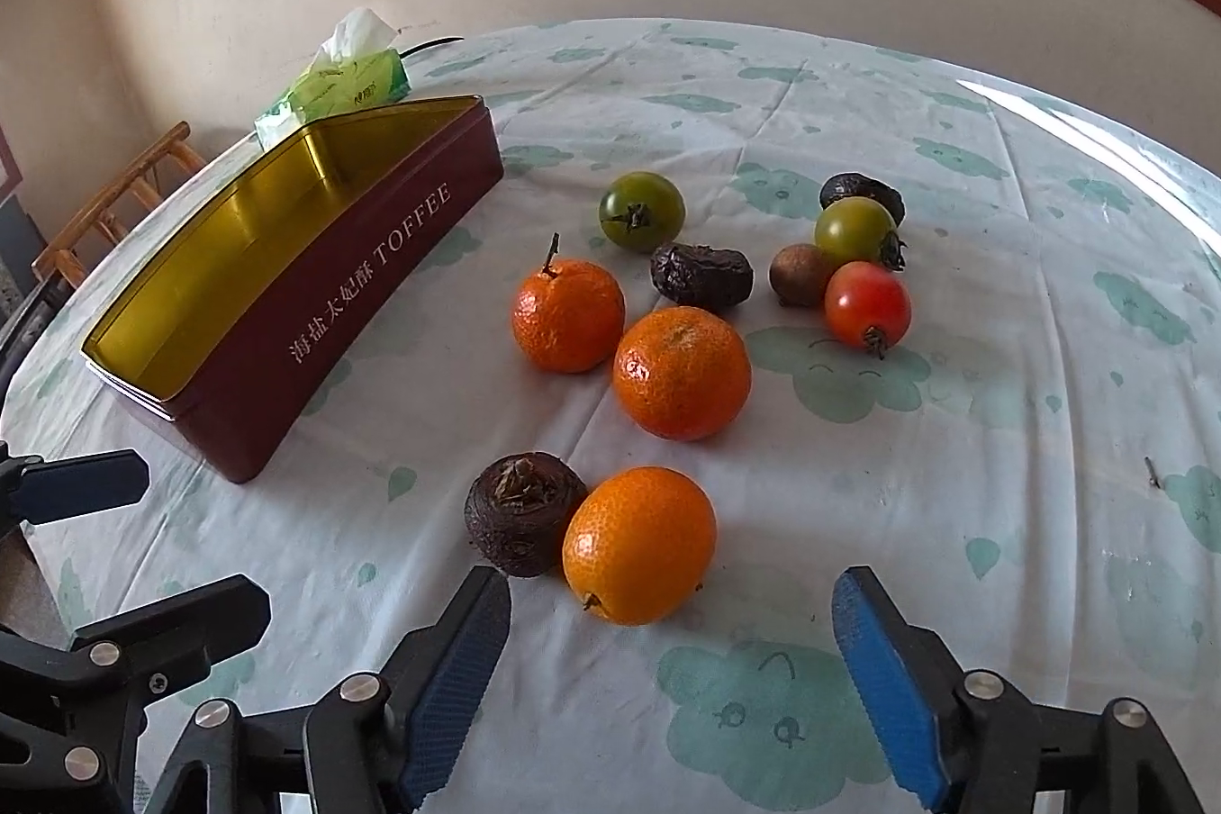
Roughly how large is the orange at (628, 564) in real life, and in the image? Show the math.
True span ≈ 4.0 cm
Edge pixels: (602, 617), (675, 472)
Apparent span = √((675 − 602)² + (617 − 472)²) = 162 px
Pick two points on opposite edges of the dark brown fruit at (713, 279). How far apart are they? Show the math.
True span ≈ 3.6 cm
Edge pixels: (651, 271), (752, 285)
Apparent span = √((752 − 651)² + (285 − 271)²) = 102 px
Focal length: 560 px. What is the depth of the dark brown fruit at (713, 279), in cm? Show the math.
Depth = focal length × true span ÷ apparent span = 560 × 3.6 ÷ 102 = 19.8 cm
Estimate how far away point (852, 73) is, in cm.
38.5
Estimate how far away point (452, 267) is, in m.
0.24
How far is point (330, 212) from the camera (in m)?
0.29
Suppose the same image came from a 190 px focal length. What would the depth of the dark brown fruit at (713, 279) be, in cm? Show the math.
Depth = focal length × true span ÷ apparent span = 190 × 3.6 ÷ 102 = 6.7 cm
